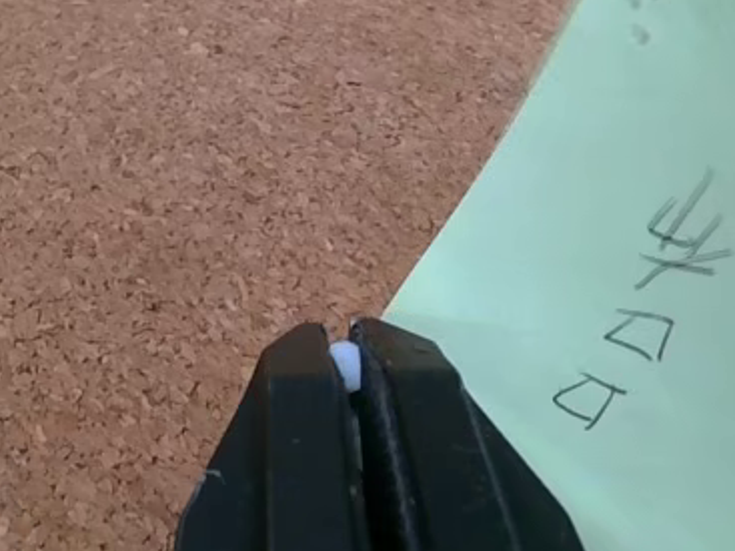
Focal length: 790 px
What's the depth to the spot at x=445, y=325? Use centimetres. ~10.6 cm
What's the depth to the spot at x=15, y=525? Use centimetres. ~8.7 cm
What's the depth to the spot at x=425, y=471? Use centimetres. ~6.8 cm
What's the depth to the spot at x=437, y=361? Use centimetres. ~8.9 cm
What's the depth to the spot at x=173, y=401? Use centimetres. ~10.0 cm
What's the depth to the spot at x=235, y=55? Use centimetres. ~14.8 cm
